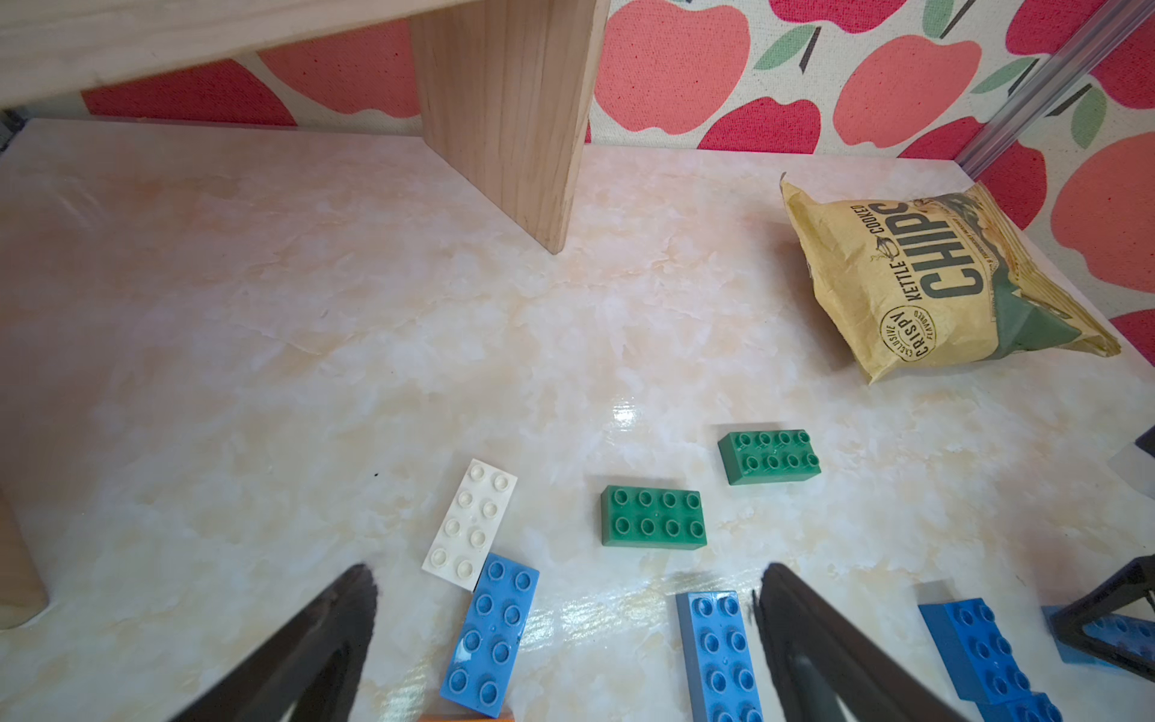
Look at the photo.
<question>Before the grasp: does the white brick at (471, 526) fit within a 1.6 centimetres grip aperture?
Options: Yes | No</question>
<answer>No</answer>
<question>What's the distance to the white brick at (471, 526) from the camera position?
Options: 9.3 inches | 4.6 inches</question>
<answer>9.3 inches</answer>
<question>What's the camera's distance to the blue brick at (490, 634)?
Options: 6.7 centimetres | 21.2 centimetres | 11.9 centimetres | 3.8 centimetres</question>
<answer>21.2 centimetres</answer>
